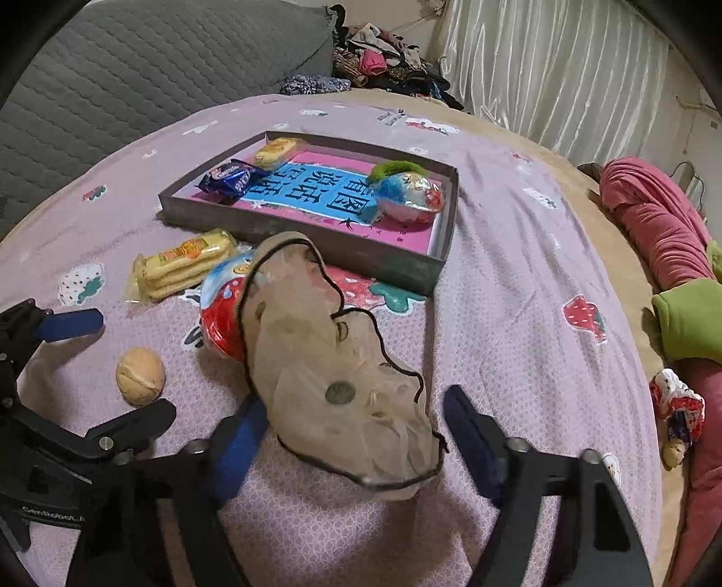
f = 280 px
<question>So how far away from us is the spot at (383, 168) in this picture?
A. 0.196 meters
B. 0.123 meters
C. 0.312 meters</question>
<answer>C. 0.312 meters</answer>
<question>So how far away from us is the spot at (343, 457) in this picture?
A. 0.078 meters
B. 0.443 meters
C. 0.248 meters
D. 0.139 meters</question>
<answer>A. 0.078 meters</answer>
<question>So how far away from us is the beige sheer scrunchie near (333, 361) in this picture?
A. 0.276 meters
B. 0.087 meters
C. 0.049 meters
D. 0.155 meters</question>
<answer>B. 0.087 meters</answer>
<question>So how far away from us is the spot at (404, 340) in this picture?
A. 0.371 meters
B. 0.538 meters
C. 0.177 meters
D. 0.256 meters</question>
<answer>C. 0.177 meters</answer>
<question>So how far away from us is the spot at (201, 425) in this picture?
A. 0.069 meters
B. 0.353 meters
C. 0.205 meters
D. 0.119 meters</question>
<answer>D. 0.119 meters</answer>
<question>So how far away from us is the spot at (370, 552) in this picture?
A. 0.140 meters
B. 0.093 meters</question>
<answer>B. 0.093 meters</answer>
